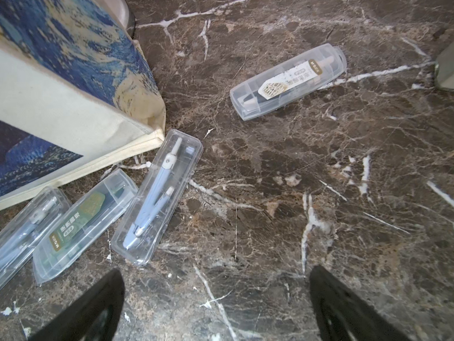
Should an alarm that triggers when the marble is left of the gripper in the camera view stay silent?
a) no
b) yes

b

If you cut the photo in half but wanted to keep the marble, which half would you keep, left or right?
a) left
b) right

b

